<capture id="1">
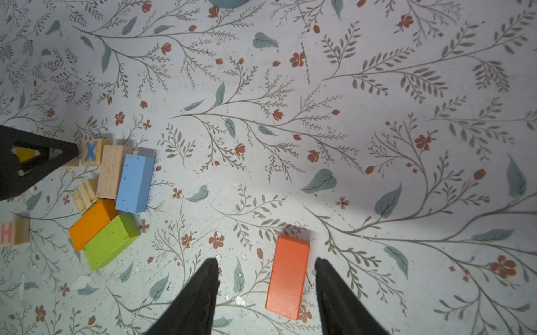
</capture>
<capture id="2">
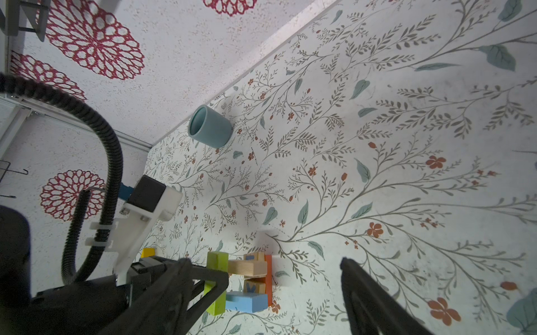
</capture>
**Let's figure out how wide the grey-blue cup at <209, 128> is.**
4.0 inches

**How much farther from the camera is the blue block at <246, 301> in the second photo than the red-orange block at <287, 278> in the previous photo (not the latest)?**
2.1 inches

